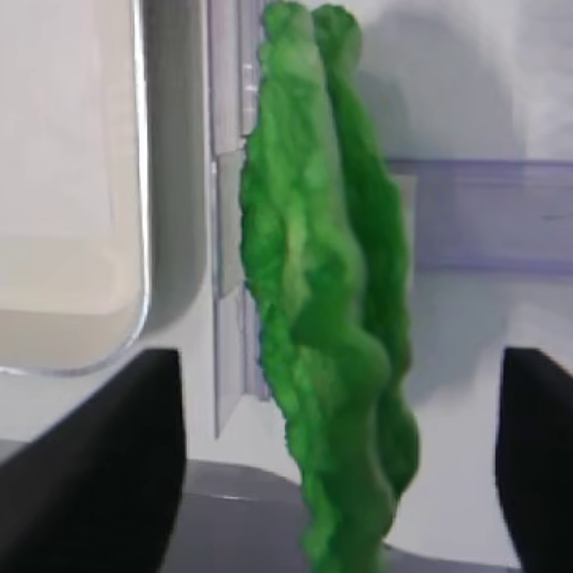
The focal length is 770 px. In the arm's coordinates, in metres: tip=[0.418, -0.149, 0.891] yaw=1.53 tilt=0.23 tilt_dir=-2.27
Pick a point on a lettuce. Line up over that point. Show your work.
Lettuce: at (323, 361)
Going straight down, the gripper lands at: (338, 398)
Error right in the picture ~ 0.000 m
Error up in the picture ~ 0.011 m
Picture right, in the arm's axes = (cos(yaw), sin(yaw)) = (cos(1.53), sin(1.53)) = (0.041, 0.999)
Picture up, in the arm's axes = (-sin(yaw), cos(yaw)) = (-0.999, 0.041)
Move = error right * picture right + error up * picture up = 0.000 * (0.041, 0.999) + 0.011 * (-0.999, 0.041) = (-0.011, 0.000) m
Target = tip + move = (0.418, -0.149) + (-0.011, 0.000) = (0.407, -0.149) m
Length of the move = sqrt((-0.011)**2 + 0.000**2) = 0.011 m
Lined up to begin with (within 0.02 m)? 0.011 < 0.02, so yes
